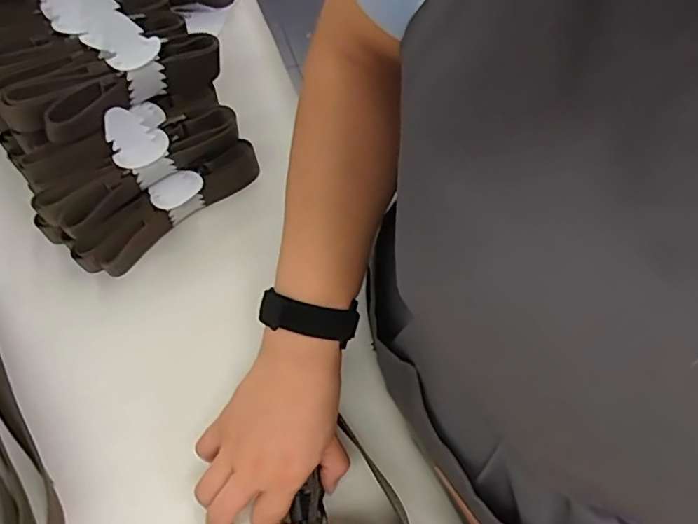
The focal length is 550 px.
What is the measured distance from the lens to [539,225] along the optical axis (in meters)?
0.206

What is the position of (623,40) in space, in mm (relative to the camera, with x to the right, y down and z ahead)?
(88, -71, 177)

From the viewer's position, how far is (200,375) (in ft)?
1.603

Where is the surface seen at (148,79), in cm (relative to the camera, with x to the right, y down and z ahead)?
(-18.4, -16.8, 50.5)

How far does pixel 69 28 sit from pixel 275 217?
25.8 cm

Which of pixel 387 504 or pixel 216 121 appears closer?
pixel 387 504

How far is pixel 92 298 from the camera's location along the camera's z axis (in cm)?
52.3

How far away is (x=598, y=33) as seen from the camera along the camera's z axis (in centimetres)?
18.3

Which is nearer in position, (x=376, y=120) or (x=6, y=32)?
(x=376, y=120)

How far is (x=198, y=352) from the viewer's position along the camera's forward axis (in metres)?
0.498

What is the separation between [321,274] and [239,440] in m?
0.130

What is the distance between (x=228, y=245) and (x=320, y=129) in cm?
23.5

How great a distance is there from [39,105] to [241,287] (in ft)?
0.760

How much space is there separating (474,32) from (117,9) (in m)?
0.419

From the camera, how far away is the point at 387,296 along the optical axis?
15.19 inches

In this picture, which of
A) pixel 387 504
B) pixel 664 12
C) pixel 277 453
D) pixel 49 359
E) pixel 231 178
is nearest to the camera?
pixel 664 12

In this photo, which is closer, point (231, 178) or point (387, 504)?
point (387, 504)

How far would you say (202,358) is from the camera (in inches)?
19.51

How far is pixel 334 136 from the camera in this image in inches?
13.29

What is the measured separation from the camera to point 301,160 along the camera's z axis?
0.360 meters

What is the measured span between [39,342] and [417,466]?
347 millimetres

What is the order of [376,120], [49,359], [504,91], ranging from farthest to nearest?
[49,359]
[376,120]
[504,91]

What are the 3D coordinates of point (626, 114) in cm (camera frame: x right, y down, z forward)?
(9.0, -4.8, 17.9)
